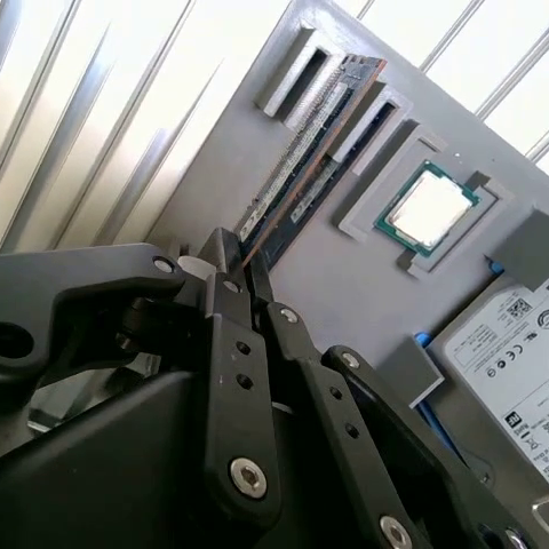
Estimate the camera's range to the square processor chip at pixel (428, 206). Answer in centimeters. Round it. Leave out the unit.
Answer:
22
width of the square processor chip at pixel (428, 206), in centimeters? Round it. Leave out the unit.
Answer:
4
